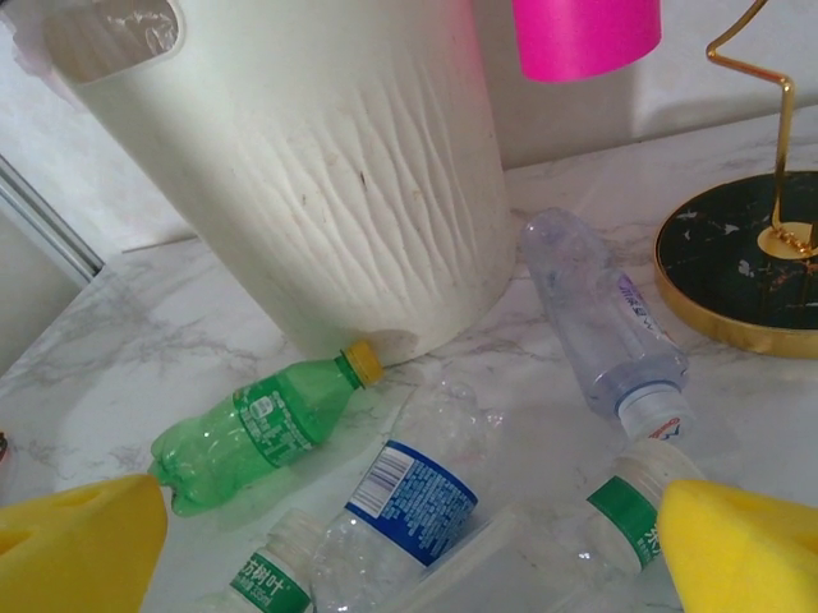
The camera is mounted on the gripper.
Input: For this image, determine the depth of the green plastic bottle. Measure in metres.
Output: The camera is separated from the green plastic bottle by 0.310m.
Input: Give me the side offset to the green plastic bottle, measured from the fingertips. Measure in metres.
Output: In the left-right direction, the green plastic bottle is displaced from the claw by 0.101m to the left.
